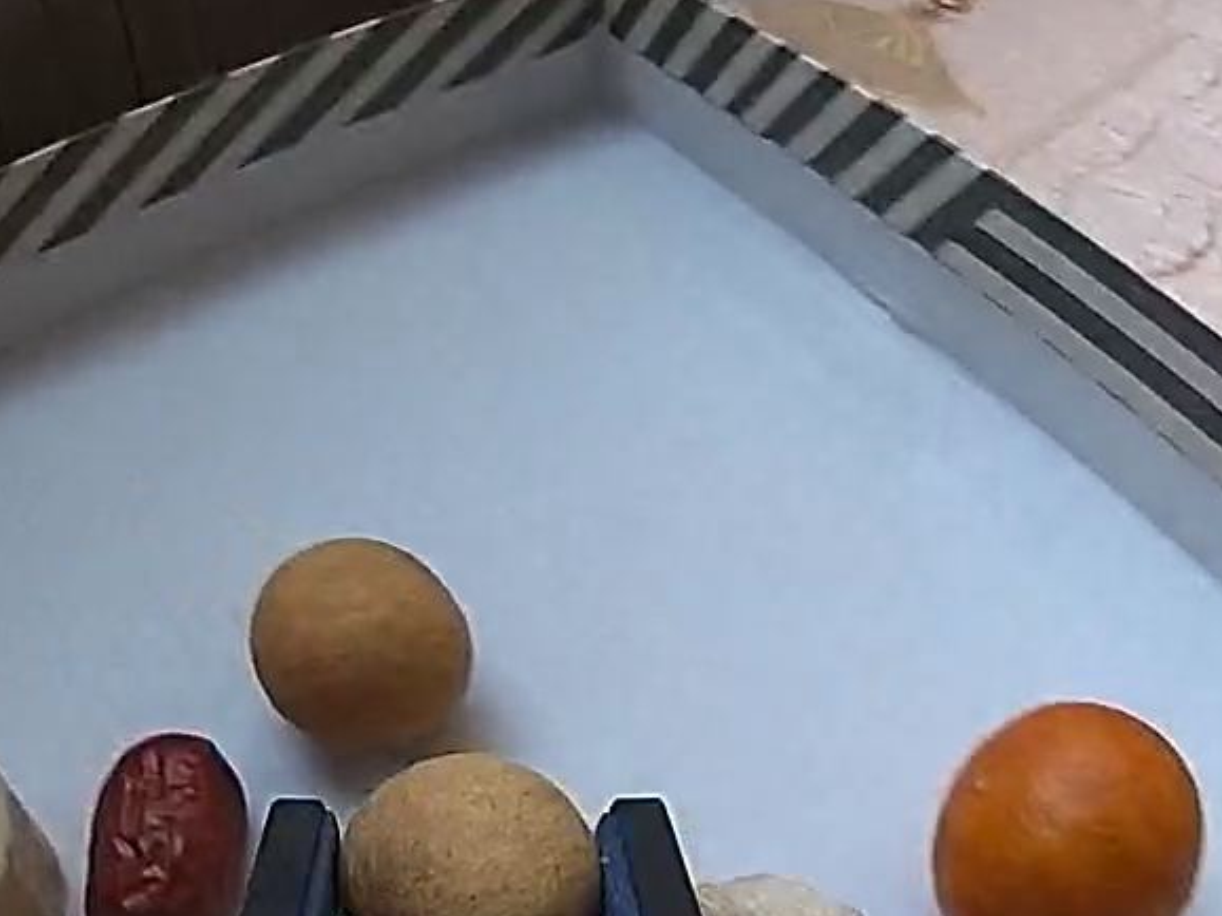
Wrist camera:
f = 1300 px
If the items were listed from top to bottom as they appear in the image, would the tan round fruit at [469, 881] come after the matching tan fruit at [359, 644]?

yes

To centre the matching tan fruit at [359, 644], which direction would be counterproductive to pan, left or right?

right

